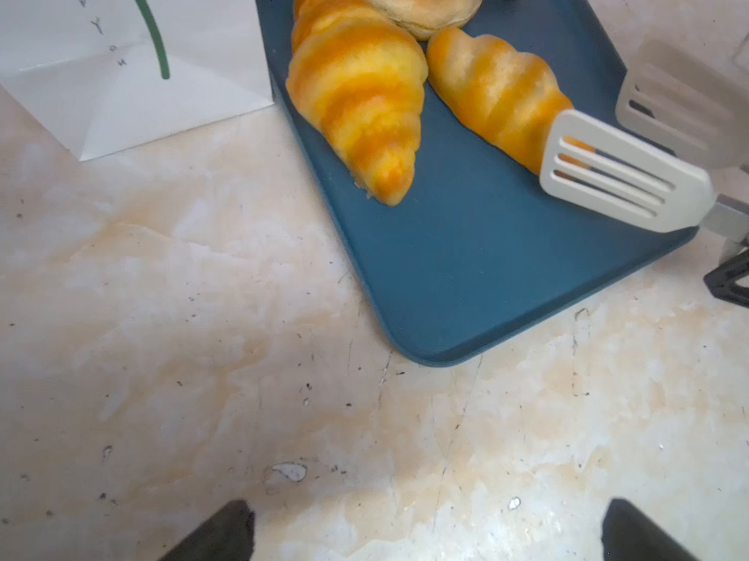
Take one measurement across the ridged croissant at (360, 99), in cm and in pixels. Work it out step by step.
Actual size ≈ 7.6 cm
Endpoints: (288, 93), (422, 106)
Size in the image = √((422 − 288)² + (106 − 93)²) = 135 px
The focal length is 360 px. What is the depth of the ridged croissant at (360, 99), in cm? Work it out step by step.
Distance from the camera = focal length × actual size ÷ size in the image = 360 × 7.6 ÷ 135 = 20.3 cm
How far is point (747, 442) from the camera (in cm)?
26.0
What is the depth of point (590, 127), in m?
0.19
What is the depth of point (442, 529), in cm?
19.8
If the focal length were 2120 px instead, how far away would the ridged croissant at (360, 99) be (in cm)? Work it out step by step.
Distance from the camera = focal length × actual size ÷ size in the image = 2120 × 7.6 ÷ 135 = 119.3 cm
